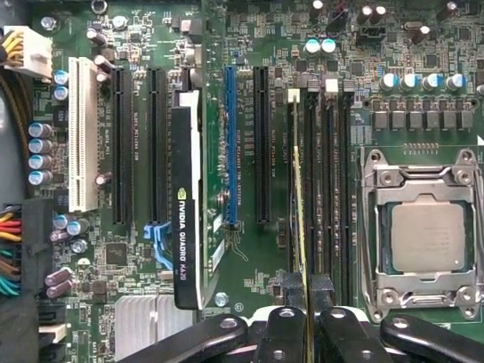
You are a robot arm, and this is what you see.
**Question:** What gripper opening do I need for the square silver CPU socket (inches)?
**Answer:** About 1.7 inches, judging by the image.

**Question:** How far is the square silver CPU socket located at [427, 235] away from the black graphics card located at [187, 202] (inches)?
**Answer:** Best guess: 5.6 inches.

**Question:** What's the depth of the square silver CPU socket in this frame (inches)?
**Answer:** Around 8.1 inches.

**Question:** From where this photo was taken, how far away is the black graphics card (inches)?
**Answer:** About 5.5 inches from the camera.

